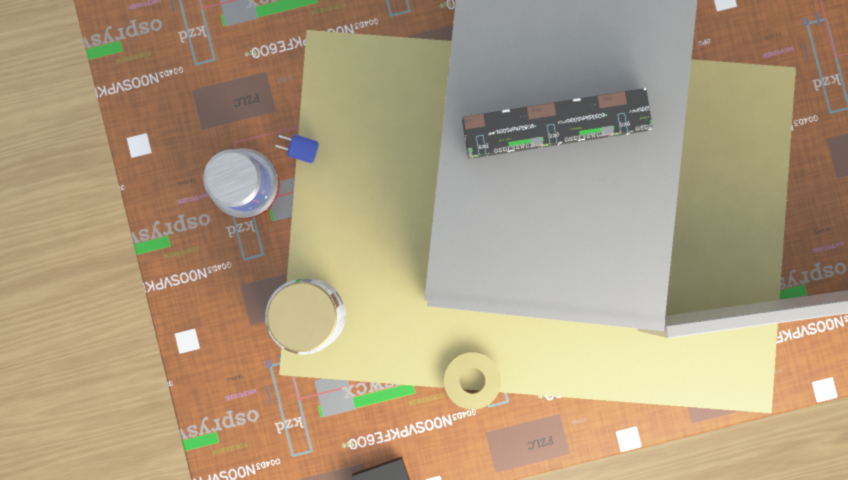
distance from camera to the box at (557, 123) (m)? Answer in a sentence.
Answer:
That's 1.64 meters.
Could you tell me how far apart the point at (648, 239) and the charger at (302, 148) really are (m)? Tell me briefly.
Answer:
approx 0.46 meters
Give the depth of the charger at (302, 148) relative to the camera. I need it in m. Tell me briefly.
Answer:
Around 1.89 meters.
